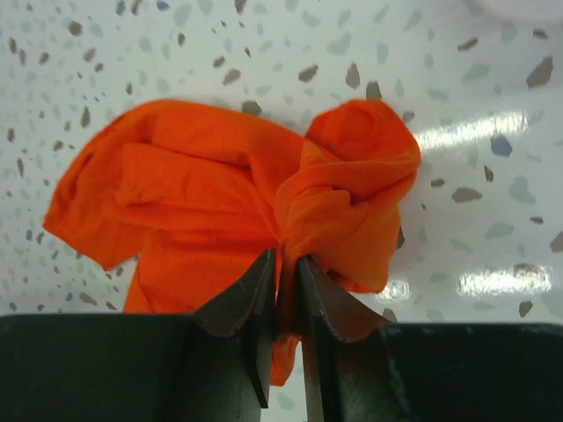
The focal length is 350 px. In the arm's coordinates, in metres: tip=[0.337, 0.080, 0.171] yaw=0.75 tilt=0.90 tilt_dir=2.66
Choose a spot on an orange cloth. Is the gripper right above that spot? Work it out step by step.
Orange cloth: pixel (194, 186)
Where the gripper would land: (358, 230)
Error right in the image ~ -0.143 m
Error up in the image ~ 0.037 m
Image right, in the arm's axes = (cos(yaw), sin(yaw)) = (cos(0.75), sin(0.75)) = (0.732, 0.682)
Image up, in the arm's axes = (-sin(yaw), cos(yaw)) = (-0.682, 0.732)
Move = error right * image right + error up * image up = -0.143 * (0.732, 0.682) + 0.037 * (-0.682, 0.732) = (-0.130, -0.070) m
New position = tip + move = (0.337, 0.080) + (-0.130, -0.070) = (0.207, 0.010) m
Distance to move = sqrt((-0.130)**2 + (-0.070)**2) = 0.148 m
Lined up (within 0.02 m)? 0.148 >= 0.02, so no
